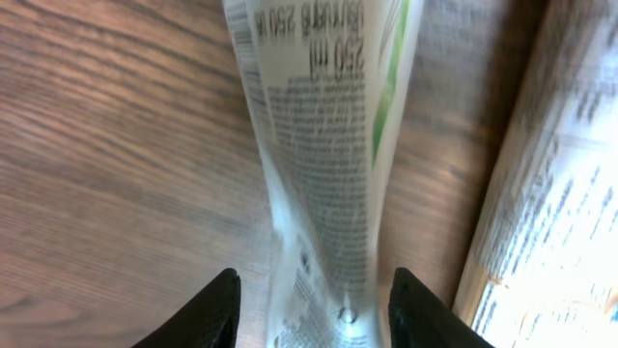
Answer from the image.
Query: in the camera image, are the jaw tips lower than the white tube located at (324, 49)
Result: yes
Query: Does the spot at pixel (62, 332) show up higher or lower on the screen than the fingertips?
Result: lower
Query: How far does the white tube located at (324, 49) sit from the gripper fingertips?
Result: 6.8 centimetres
